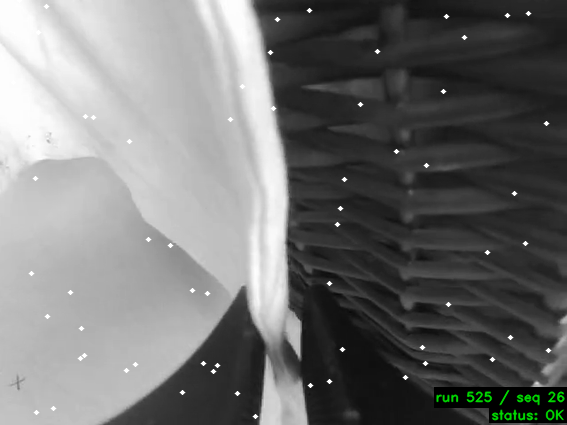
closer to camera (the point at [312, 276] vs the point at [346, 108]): point at [346, 108]
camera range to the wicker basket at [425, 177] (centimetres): 10.1
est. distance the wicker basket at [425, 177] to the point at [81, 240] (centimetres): 29.0
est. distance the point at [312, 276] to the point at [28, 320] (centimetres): 21.5
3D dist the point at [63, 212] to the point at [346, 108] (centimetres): 31.7
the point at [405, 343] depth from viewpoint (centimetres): 15.1
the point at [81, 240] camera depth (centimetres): 32.4
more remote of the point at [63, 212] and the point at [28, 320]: point at [63, 212]
